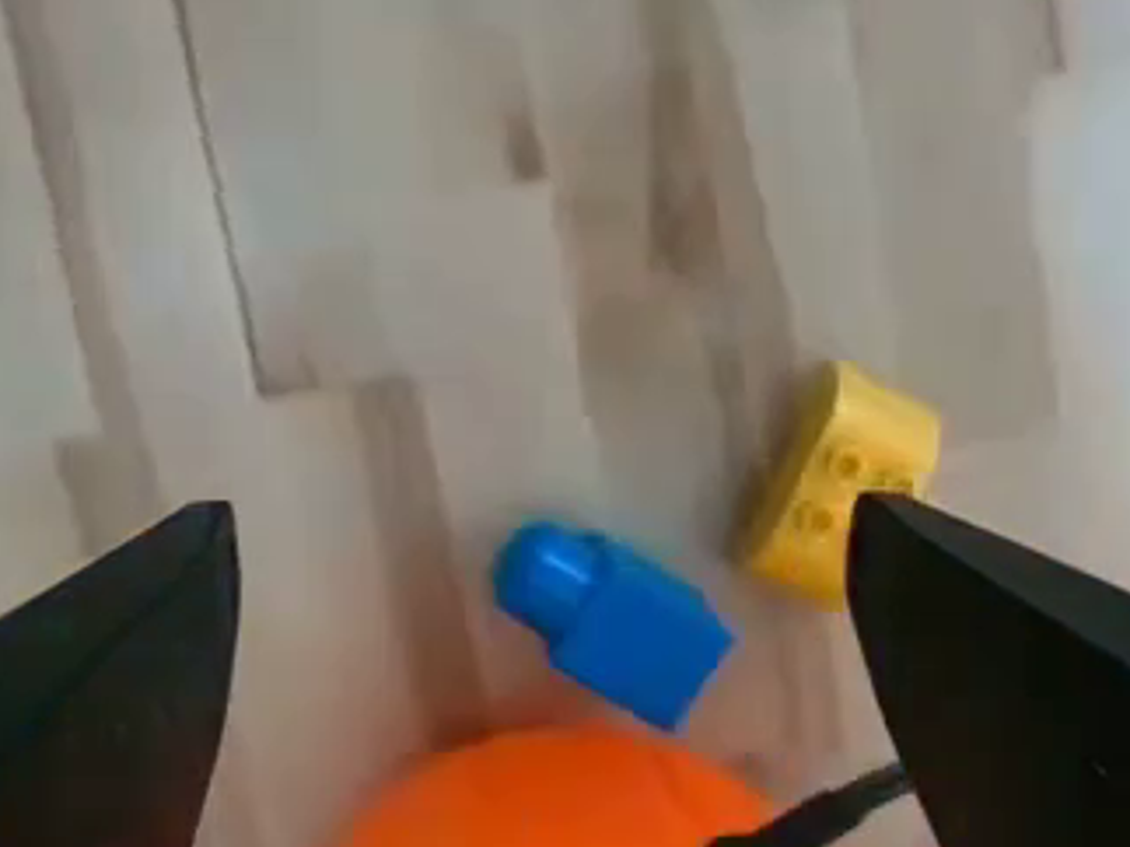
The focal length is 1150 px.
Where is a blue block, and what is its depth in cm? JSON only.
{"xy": [631, 631], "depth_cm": 28.9}
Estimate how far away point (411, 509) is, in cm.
31.5
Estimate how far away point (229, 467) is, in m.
0.31
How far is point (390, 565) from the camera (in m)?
0.32
